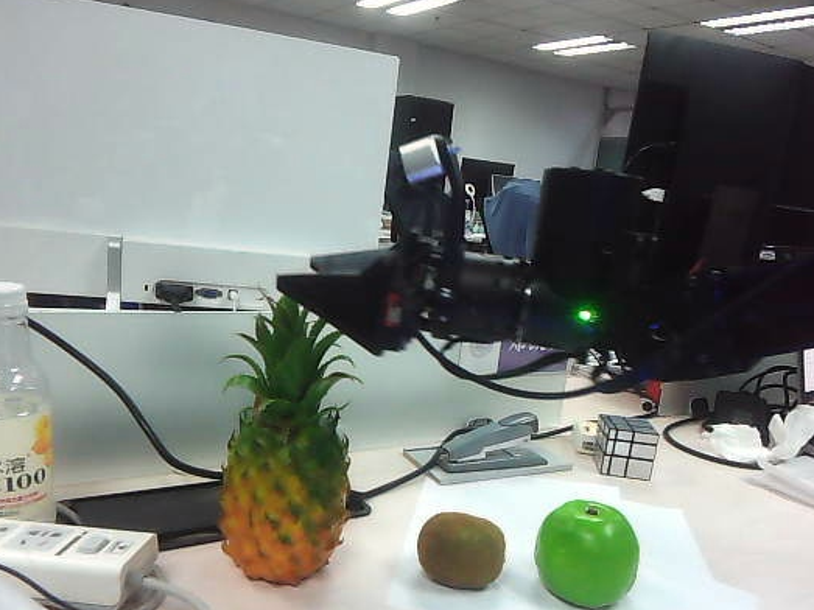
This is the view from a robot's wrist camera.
Tallying items from right to left across the image, does the bottle near (x=2, y=406) get tallied before the apple?
(A) no (B) yes

(A) no

If every pixel's y is replaced by the image height minus y, which side of the pineapple does the power strip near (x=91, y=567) land on, left or right?
(A) right (B) left

(B) left

Is a rightward move in the image the correct choice for getting from the power strip to the kiwi?
(A) yes (B) no

(A) yes

Should the camera pan left to bring the bottle near (x=2, y=406) to the centre of the shot?
(A) no (B) yes

(B) yes

To move the apple onto the spot of the pineapple by the shortest path, which way does it go in the image, right or left?
(A) right (B) left

(B) left

